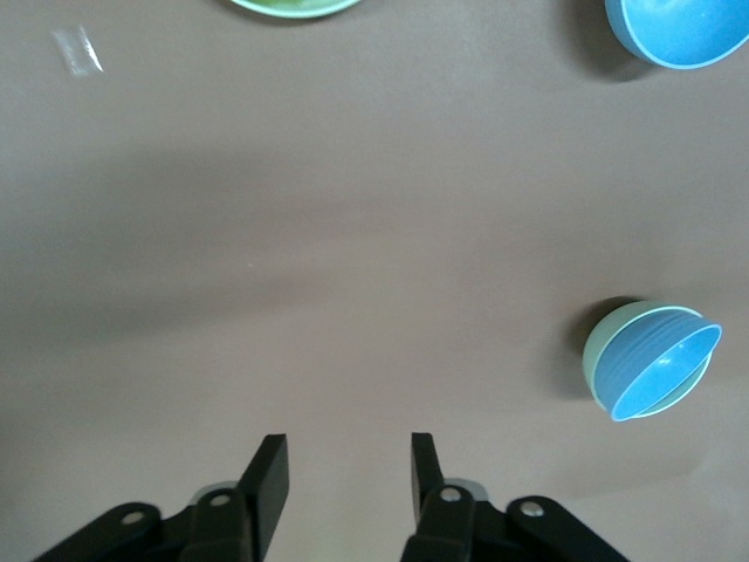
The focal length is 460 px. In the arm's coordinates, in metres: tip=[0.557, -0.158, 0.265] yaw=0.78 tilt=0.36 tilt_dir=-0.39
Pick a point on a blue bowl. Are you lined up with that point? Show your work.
Blue bowl: at (648, 368)
Spot straight below the gripper: (322, 234)
Offset right in the picture ≈ 0.283 m
Offset up in the picture ≈ -0.114 m
Picture right, in the arm's axes = (cos(yaw), sin(yaw)) = (cos(0.78), sin(0.78)) = (0.711, 0.703)
Picture up, in the arm's axes = (-sin(yaw), cos(yaw)) = (-0.703, 0.711)
Move = offset right × picture right + offset up × picture up = 0.283 × (0.711, 0.703) + (-0.114) × (-0.703, 0.711) = (0.281, 0.118) m
Goal = tip + move = (0.557, -0.158) + (0.281, 0.118) = (0.838, -0.040) m
Length of the move = √(0.281² + 0.118²) = 0.305 m
Lined up (within 0.02 m)? 0.305 ≥ 0.02, so no
